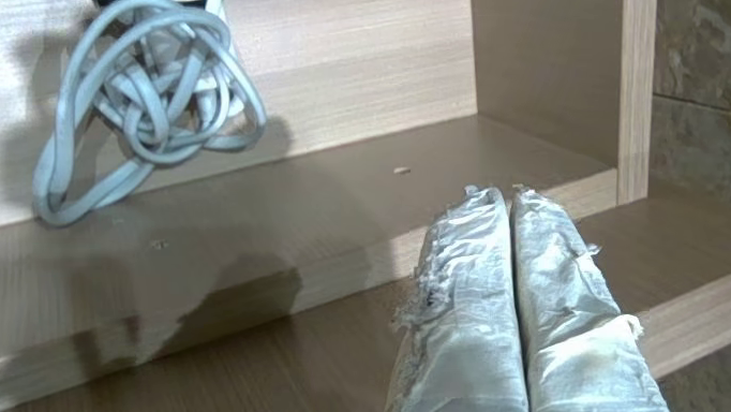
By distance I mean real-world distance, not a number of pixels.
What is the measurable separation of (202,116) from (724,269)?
0.216m

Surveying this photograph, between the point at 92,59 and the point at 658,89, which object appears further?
the point at 658,89

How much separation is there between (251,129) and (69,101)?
90mm

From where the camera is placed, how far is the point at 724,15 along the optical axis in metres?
0.343

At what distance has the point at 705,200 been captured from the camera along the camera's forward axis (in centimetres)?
28.3

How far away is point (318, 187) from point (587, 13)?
0.135 m

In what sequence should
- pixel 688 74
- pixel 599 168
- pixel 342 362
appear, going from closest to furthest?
pixel 342 362, pixel 599 168, pixel 688 74

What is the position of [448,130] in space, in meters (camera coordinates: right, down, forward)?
(0.044, -0.039, 0.357)

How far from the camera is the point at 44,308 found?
236mm

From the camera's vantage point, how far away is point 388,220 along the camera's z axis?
0.884 ft

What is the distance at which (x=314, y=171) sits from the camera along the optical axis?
324 millimetres

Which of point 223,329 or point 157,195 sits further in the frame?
point 157,195

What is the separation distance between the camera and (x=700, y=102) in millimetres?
370

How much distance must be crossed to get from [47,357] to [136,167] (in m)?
0.115

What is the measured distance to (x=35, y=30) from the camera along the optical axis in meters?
0.289

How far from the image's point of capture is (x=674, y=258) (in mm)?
241

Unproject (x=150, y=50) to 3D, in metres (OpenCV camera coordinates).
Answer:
(-0.077, -0.056, 0.266)
